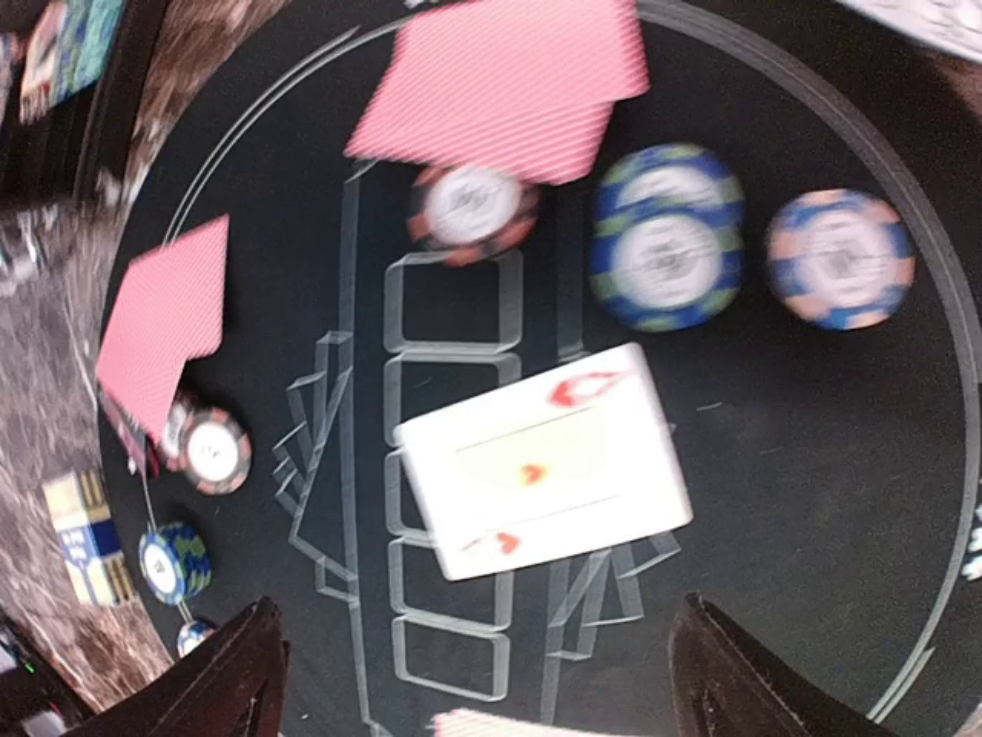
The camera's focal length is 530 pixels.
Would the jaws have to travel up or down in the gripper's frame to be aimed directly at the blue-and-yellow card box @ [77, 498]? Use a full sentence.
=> In the end effector's frame, the vertical direction toward the blue-and-yellow card box @ [77, 498] is down.
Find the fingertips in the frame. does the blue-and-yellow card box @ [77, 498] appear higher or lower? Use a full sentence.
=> In the frame, the blue-and-yellow card box @ [77, 498] appears higher than the fingertips.
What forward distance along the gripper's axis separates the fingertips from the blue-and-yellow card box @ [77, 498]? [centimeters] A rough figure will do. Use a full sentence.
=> The fingertips would come level with the blue-and-yellow card box @ [77, 498] after a forward move of 14 centimeters.
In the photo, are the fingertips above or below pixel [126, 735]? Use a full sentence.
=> The fingertips appear above pixel [126, 735] in the photo.
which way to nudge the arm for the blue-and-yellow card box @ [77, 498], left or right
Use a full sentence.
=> The blue-and-yellow card box @ [77, 498] is positioned to the gripper's left.
